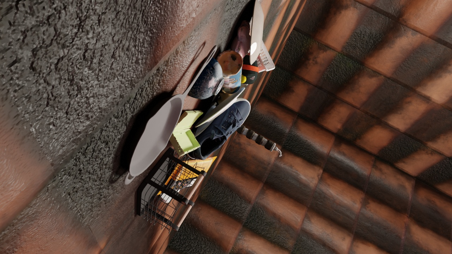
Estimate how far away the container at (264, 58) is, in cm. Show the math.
Opposite edges: (262, 41), (266, 71)
Physical size ≈ 11.2 cm
Size in pixels = √((266 - 262)² + (71 - 41)²) = 30 px
Focal length ≈ 320 px
Depth = focal length · physical size / size in pixels = 320 · 11.2 / 30 = 119.5 cm
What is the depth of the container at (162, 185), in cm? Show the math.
Opposite edges: (187, 163), (150, 222)
Physical size ≈ 20.3 cm
Size in pixels = √((187 - 150)² + (222 - 163)²) = 70 px
Depth = focal length · physical size / size in pixels = 320 · 20.3 / 70 = 92.8 cm
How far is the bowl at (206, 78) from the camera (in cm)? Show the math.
Opposite edges: (217, 60), (192, 97)
Physical size ≈ 11.1 cm
Size in pixels = √((217 - 192)² + (97 - 60)²) = 45 px
Depth = focal length · physical size / size in pixels = 320 · 11.1 / 45 = 78.9 cm
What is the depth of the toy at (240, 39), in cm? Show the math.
Opposite edges: (248, 22), (235, 51)
Physical size ≈ 9.4 cm
Size in pixels = √((248 - 235)² + (51 - 22)²) = 32 px
Depth = focal length · physical size / size in pixels = 320 · 9.4 / 32 = 94.0 cm
